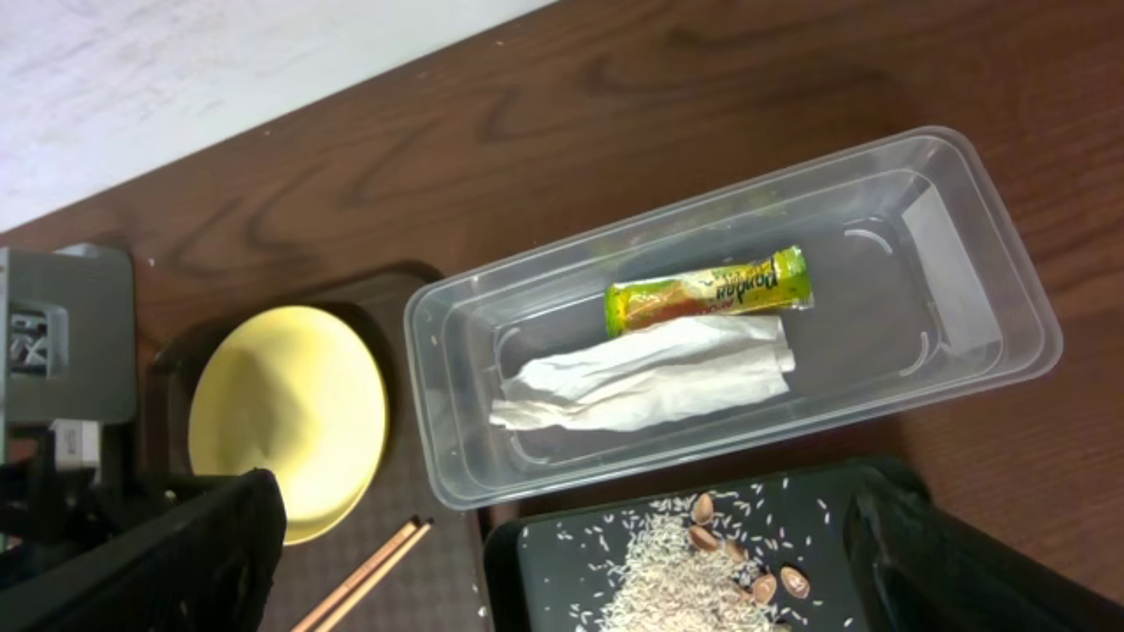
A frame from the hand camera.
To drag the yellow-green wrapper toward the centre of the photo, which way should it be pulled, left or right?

Left

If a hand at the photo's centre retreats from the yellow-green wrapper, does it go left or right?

Left

